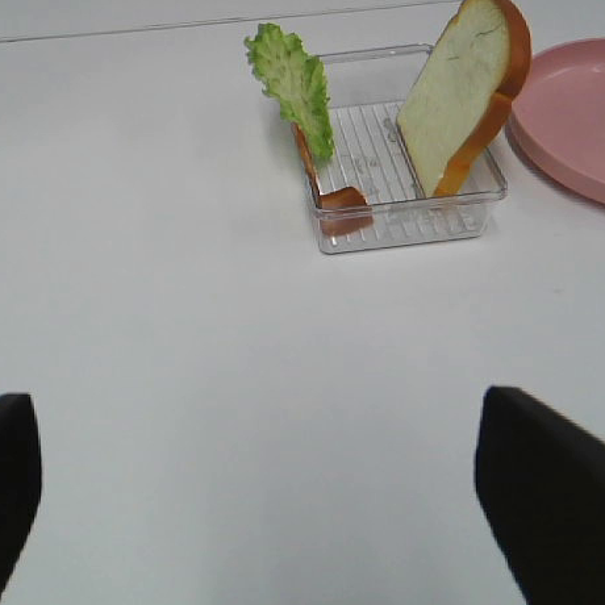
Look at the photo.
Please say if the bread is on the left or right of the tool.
right
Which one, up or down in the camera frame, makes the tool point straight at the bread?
up
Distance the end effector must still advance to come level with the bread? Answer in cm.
37.6
